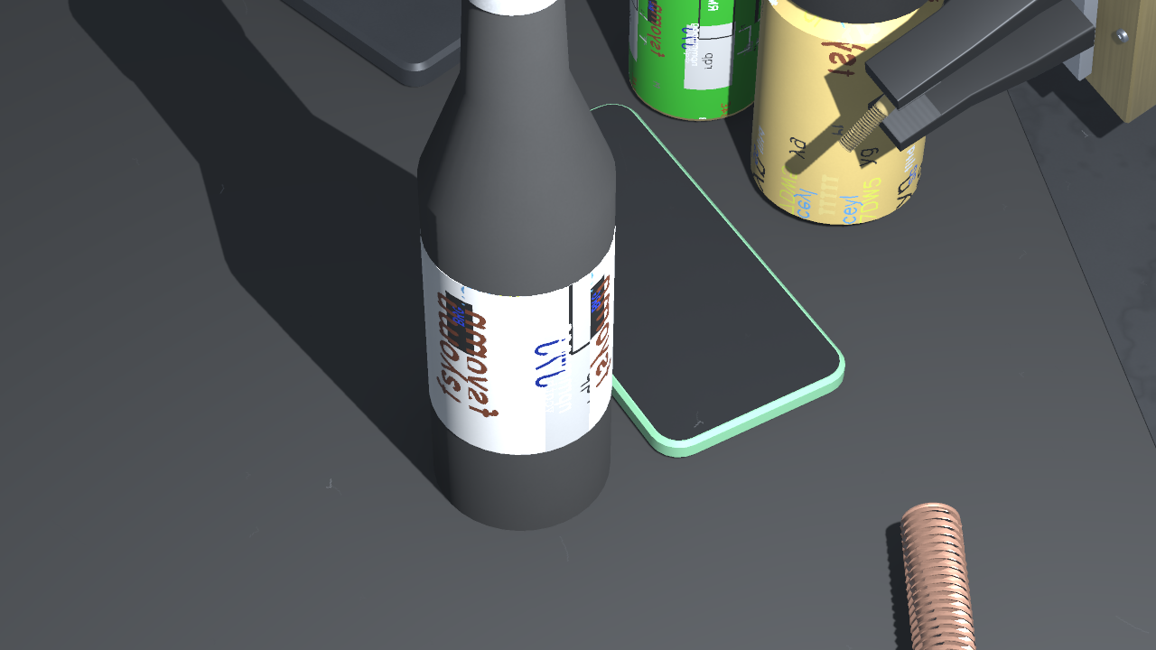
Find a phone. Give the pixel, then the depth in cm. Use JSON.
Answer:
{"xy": [698, 309], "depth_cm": 95.9}

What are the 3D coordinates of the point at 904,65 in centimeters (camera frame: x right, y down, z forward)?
(10.5, -8.4, 87.9)

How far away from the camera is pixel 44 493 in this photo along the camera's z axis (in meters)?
0.913

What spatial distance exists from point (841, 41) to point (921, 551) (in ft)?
0.589

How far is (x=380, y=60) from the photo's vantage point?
104.7 centimetres

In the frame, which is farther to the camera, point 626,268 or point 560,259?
point 626,268

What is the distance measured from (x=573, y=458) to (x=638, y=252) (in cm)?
11.9

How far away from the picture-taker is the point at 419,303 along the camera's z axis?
97.1 centimetres

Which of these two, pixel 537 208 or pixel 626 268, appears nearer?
pixel 537 208

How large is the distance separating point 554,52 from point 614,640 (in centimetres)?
20.6

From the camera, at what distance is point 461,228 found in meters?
0.803

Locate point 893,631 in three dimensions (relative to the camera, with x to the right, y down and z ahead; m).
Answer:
(0.102, 0.099, 0.877)

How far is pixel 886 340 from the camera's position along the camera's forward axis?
960 millimetres

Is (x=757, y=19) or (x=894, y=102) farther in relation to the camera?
(x=757, y=19)

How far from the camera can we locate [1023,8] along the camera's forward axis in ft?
2.865

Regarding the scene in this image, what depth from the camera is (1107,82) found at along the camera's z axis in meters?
0.955

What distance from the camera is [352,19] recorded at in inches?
41.51

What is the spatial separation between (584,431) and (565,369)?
0.036 metres
